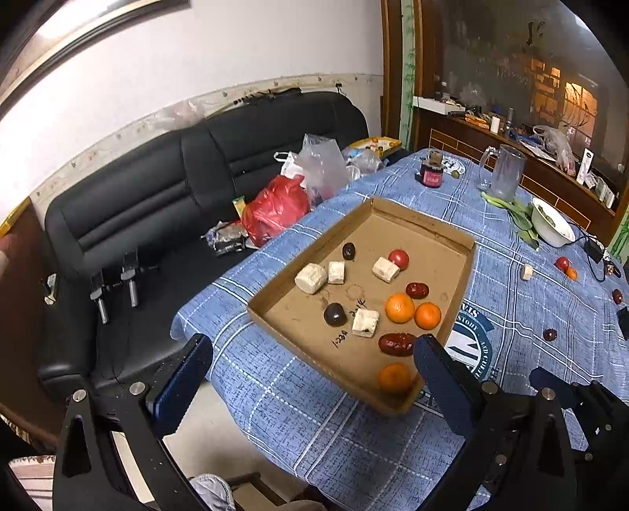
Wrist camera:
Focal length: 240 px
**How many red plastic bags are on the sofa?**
One

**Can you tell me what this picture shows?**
A cardboard tray holding small fruits and pale cubes sits on a table with a blue patterned cloth, beside a black sofa with plastic bags on it, with dark gripper parts visible at the edges.

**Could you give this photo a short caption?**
Fruit and snacks on a blue-covered table

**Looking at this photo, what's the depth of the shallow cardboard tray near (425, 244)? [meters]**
0.375

